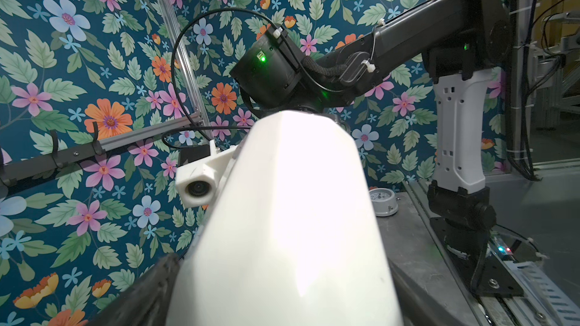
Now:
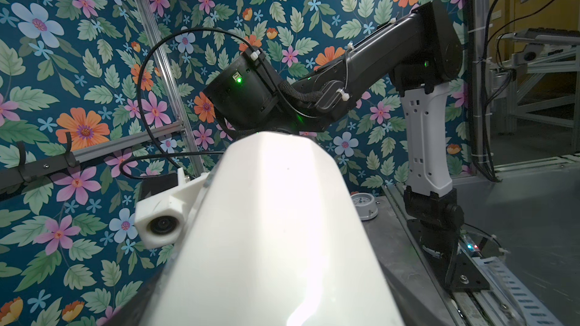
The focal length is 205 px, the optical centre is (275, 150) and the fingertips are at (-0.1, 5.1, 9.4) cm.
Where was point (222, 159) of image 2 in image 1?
[249, 133]
